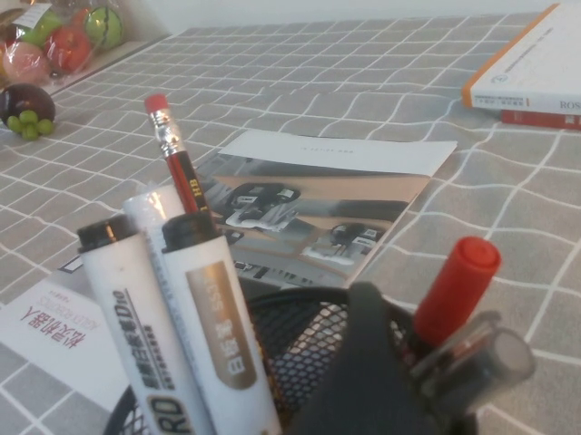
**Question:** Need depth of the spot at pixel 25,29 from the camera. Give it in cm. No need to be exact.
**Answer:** Depth: 97 centimeters.

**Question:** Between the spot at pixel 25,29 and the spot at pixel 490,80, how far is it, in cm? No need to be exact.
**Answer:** Around 85 centimeters, point to point.

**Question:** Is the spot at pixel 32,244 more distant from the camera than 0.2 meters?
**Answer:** yes

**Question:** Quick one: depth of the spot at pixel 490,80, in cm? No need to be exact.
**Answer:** Somewhere near 42 centimeters.

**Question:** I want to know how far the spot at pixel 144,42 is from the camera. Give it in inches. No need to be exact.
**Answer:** Estimated at 41 inches.

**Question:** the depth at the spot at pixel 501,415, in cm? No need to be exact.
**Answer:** It's 22 centimeters away.

